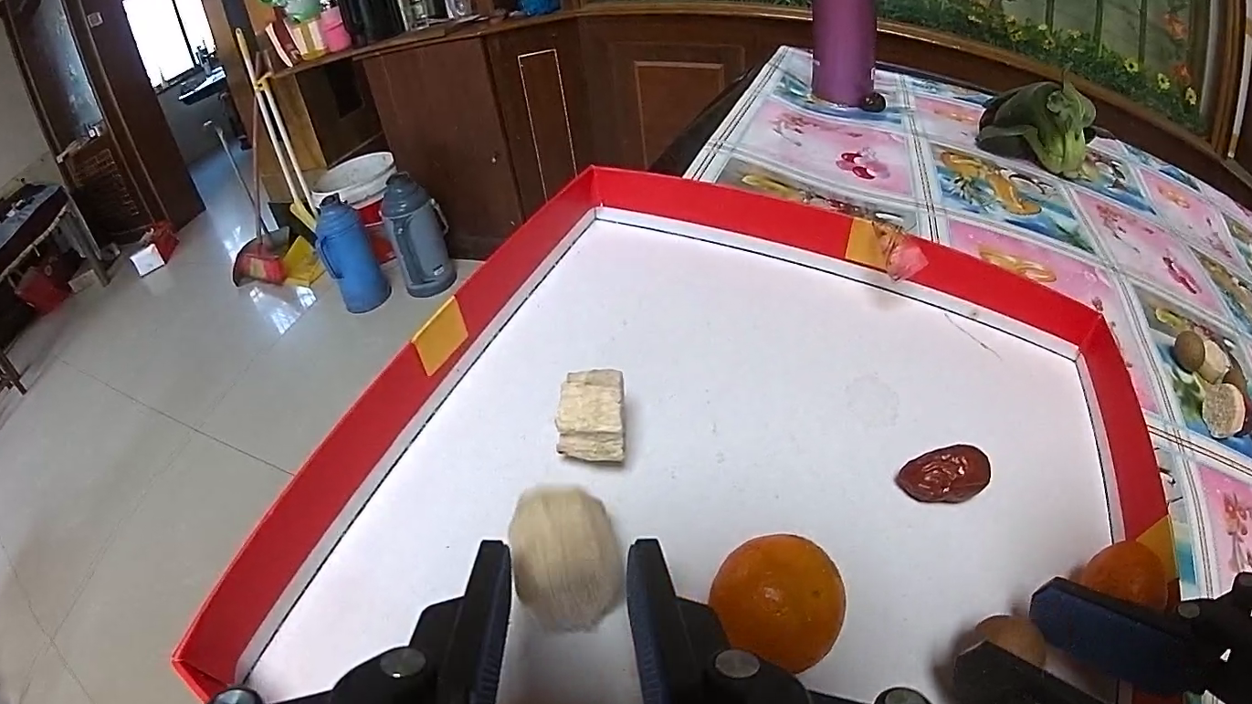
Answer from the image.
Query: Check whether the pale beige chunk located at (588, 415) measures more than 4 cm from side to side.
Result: Nope.
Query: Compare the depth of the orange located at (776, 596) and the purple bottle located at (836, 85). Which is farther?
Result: The purple bottle.
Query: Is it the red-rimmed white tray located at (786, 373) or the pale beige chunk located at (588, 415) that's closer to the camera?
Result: The pale beige chunk.
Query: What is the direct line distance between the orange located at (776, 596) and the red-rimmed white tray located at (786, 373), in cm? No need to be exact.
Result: 10 cm.
